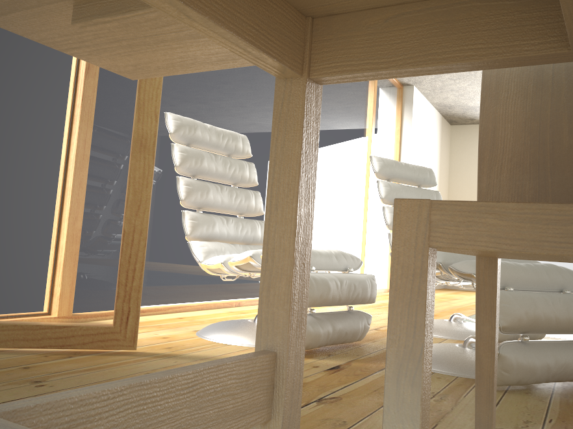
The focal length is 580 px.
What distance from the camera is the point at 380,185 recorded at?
328 centimetres

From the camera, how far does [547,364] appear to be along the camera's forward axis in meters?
1.78

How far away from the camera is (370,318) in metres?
2.48

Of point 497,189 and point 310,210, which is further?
point 497,189

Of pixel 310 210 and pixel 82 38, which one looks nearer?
pixel 310 210

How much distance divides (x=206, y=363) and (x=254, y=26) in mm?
423

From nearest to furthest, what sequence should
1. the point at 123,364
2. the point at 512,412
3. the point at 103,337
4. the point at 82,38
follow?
the point at 82,38 < the point at 512,412 < the point at 123,364 < the point at 103,337

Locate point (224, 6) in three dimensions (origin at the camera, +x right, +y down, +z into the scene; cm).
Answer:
(-7, -24, 67)

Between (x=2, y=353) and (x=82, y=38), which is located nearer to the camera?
(x=82, y=38)

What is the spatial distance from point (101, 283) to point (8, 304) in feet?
0.91

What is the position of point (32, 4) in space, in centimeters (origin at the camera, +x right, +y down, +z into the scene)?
(-39, -32, 87)

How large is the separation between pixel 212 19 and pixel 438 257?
1.52 meters

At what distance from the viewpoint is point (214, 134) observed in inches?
109

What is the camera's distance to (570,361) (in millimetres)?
1836

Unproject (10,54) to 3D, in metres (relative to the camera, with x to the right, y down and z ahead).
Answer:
(-0.89, -0.52, 1.86)

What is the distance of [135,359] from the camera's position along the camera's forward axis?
6.06 feet

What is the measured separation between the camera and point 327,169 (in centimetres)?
498

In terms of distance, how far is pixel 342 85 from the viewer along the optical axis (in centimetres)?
522

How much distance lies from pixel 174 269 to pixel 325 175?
2092 millimetres

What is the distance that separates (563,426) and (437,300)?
4.43 meters

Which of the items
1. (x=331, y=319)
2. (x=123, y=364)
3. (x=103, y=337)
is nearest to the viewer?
(x=123, y=364)

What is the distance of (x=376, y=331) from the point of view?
297 cm

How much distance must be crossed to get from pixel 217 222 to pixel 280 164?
5.76ft
